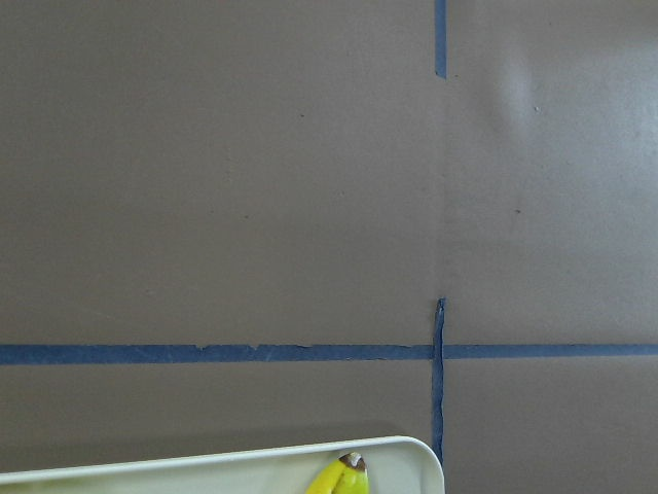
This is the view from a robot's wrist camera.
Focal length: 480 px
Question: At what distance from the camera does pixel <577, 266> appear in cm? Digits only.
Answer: 40.8

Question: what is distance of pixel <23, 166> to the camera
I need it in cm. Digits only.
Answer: 24.5

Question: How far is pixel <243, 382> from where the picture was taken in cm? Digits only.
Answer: 28.0

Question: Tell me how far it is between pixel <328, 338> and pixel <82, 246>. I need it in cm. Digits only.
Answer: 15.2

